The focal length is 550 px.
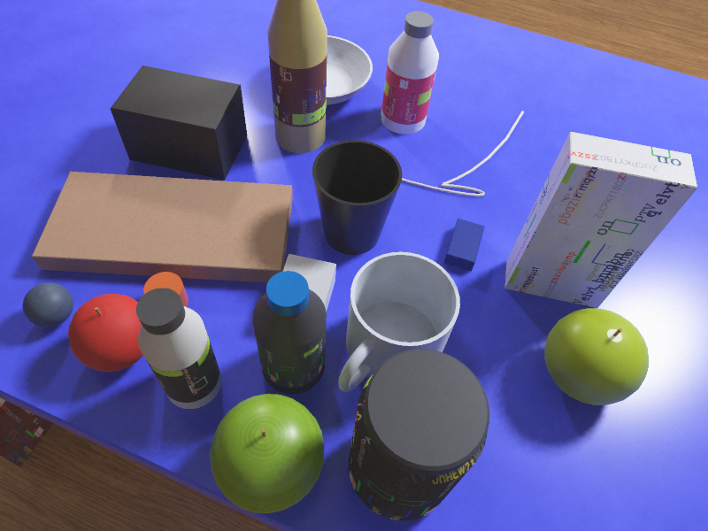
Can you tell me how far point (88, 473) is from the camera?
3.984 ft

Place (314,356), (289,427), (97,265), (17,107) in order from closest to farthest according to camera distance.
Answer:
(289,427) < (314,356) < (97,265) < (17,107)

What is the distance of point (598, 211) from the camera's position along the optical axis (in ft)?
1.45

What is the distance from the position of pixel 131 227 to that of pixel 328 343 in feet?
0.75

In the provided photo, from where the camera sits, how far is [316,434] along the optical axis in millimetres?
401

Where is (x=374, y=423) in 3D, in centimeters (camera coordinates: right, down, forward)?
(1.2, 9.4, 32.6)

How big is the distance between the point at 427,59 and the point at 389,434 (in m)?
0.43

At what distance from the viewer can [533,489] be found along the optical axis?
44.5 cm

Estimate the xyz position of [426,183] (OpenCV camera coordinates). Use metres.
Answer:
(0.083, -0.094, 0.632)

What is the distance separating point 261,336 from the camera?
1.344 ft

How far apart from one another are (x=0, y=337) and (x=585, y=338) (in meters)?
0.51

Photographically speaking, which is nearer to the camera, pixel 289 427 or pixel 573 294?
pixel 289 427

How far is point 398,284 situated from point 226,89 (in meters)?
0.29

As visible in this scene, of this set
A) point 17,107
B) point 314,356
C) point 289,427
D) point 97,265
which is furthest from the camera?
point 17,107

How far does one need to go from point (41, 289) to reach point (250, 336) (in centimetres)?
18.5

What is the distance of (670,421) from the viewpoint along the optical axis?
485 mm

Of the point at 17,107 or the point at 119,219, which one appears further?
the point at 17,107

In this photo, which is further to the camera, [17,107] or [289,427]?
[17,107]

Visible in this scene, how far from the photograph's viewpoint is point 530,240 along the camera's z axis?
1.602ft

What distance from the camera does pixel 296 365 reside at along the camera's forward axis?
1.415 ft

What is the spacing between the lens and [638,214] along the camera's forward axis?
0.44 m

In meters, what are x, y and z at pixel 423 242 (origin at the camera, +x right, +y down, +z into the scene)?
(0.074, -0.025, 0.583)

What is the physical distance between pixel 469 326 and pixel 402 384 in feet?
0.67
